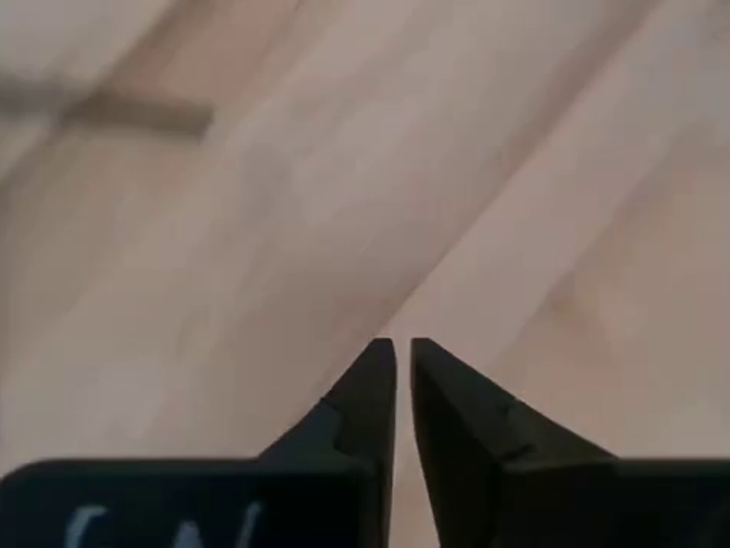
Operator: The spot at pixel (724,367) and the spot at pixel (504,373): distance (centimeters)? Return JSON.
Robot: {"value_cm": 12.4}
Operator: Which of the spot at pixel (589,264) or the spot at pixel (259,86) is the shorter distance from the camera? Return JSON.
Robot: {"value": "spot at pixel (259,86)"}
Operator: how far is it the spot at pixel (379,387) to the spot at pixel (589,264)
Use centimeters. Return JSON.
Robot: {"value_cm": 17.9}
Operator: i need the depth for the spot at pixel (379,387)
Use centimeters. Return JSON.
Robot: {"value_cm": 8.0}
